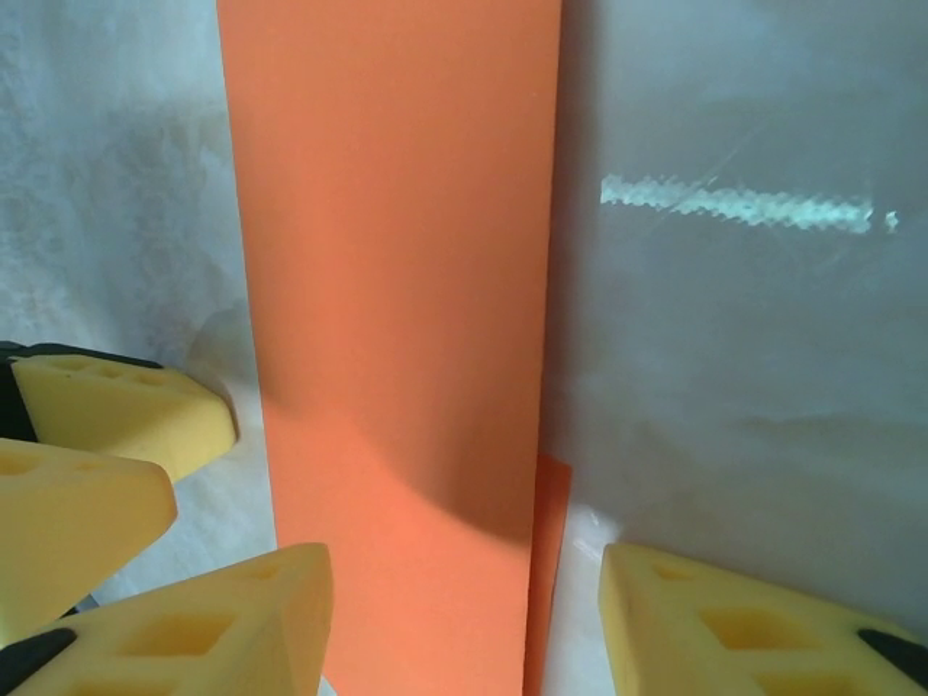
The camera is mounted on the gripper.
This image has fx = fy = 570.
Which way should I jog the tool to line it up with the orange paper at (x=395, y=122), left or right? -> left
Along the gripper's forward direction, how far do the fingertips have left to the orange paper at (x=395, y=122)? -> 1.5 in
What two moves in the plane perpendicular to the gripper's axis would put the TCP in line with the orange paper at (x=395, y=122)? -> left 0.5 in, then up 2.6 in
